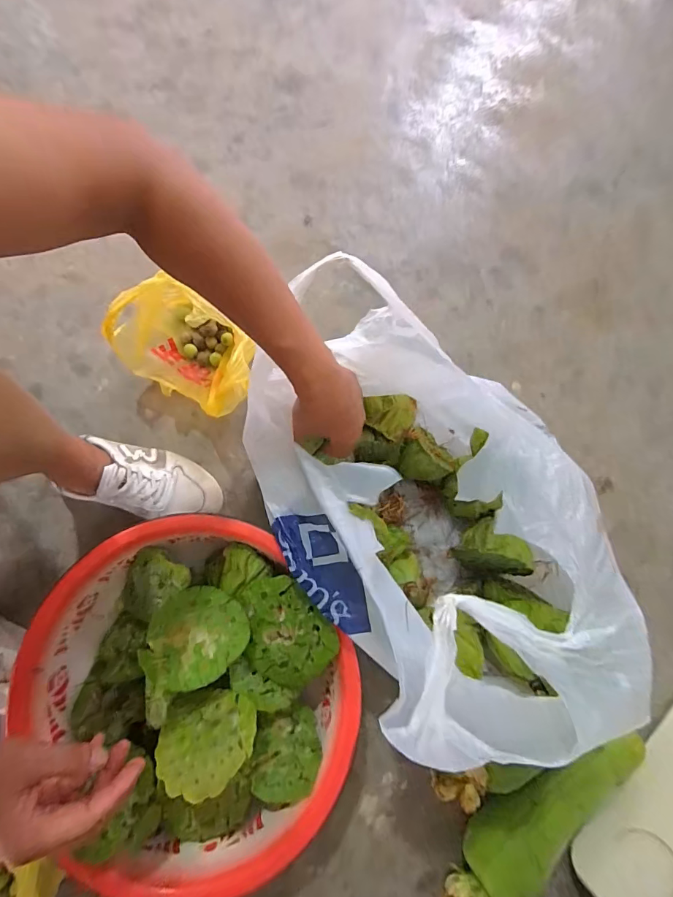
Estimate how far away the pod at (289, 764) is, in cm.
44.1
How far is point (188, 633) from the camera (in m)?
0.405
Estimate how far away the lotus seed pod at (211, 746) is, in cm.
38.8
